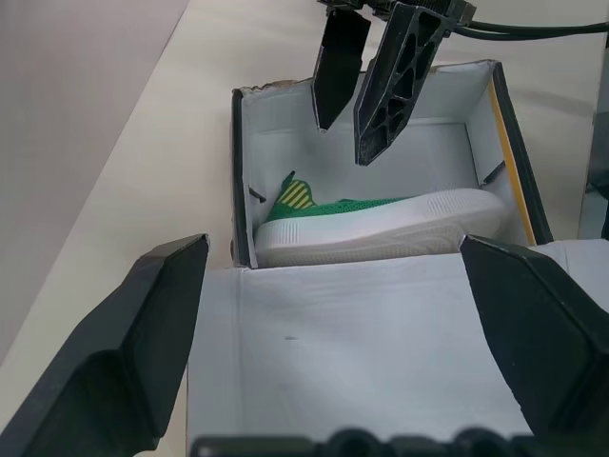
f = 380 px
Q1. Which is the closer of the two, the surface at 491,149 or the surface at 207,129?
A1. the surface at 491,149

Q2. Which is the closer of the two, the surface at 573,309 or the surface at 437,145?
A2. the surface at 573,309

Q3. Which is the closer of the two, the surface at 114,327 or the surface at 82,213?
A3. the surface at 114,327

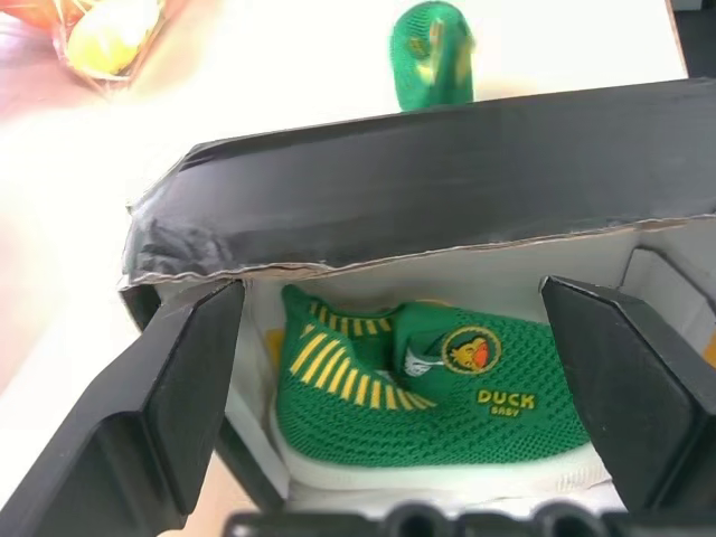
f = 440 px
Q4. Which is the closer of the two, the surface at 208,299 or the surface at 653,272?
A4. the surface at 208,299

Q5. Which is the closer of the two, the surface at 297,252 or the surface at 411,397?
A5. the surface at 297,252

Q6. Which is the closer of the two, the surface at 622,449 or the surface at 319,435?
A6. the surface at 622,449

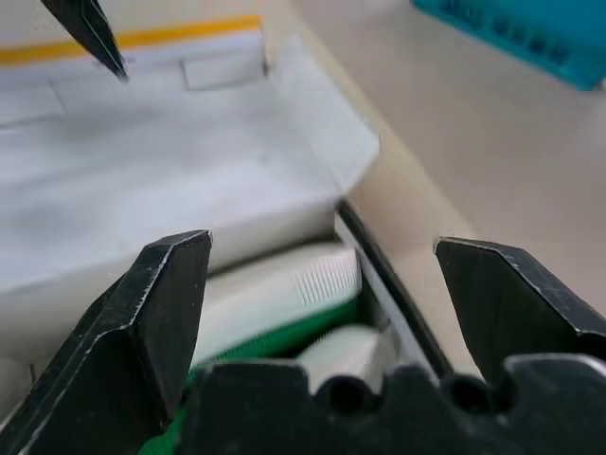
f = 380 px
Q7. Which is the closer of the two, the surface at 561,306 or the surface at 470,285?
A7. the surface at 561,306

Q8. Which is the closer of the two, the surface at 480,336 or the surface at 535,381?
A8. the surface at 535,381

